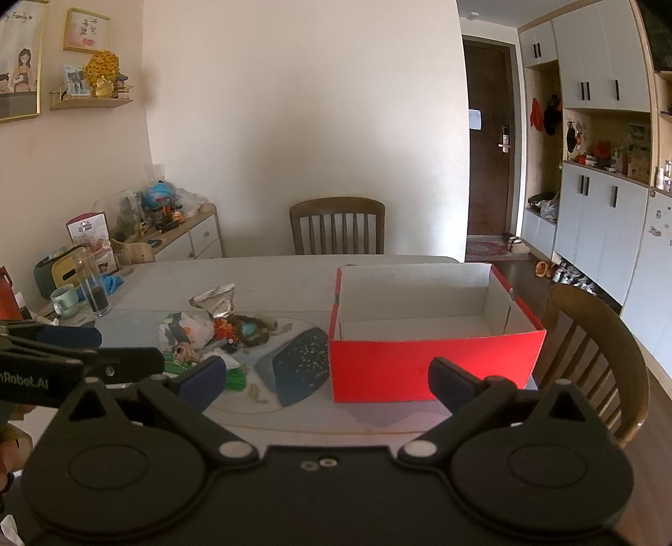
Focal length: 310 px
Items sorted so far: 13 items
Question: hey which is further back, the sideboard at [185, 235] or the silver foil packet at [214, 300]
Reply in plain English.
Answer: Of the sideboard at [185, 235] and the silver foil packet at [214, 300], the one with the larger depth is the sideboard.

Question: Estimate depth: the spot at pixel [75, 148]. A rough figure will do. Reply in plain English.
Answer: The z-distance from the camera to the spot at pixel [75, 148] is 844 mm.

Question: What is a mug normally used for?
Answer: Drinking hot beverages

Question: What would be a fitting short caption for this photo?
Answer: Dining table viewed from a robot gripper

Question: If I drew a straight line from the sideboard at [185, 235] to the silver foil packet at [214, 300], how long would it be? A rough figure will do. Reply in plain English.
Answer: The real-world distance between the sideboard at [185, 235] and the silver foil packet at [214, 300] is approximately 784 mm.

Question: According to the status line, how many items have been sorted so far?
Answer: So far, 13 items have been sorted.

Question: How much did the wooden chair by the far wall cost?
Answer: Can't tell from the photo

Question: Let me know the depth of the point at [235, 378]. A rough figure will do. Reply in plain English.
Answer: The camera is separated from the point at [235, 378] by 445 mm.

